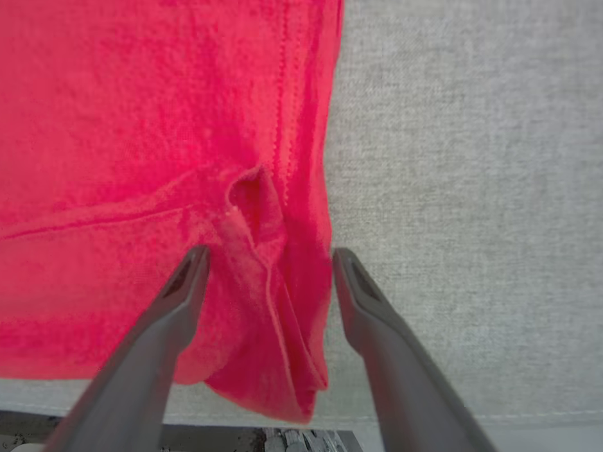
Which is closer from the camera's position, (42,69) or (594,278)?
(42,69)

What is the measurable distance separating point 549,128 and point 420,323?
0.253 ft

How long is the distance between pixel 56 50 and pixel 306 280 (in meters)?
0.12

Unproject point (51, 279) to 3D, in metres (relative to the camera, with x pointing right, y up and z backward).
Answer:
(-0.092, -0.020, -0.103)

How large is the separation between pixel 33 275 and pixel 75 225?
0.03 meters

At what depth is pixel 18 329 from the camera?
10.6 centimetres

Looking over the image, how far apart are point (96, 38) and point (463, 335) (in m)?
0.16

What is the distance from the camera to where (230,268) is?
0.10 metres

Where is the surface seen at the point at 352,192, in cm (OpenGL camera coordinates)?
(1.7, 1.1, -10.9)

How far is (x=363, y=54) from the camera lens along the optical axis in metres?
0.11

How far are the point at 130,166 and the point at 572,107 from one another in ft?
0.49

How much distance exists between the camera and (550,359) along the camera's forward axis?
120 millimetres

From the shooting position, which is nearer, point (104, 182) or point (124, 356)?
point (124, 356)

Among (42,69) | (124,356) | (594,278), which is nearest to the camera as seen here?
(124,356)

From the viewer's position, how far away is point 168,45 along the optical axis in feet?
0.32

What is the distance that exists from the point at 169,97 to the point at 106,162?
32mm

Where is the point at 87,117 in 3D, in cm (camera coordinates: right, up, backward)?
(-7.4, 3.8, -10.0)

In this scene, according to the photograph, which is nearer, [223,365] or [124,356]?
[124,356]

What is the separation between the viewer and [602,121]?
0.367 ft

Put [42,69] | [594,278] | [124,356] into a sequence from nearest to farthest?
1. [124,356]
2. [42,69]
3. [594,278]

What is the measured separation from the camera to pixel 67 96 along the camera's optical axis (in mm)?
98

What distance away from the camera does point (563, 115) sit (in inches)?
4.37

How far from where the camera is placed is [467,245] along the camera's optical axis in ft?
0.37
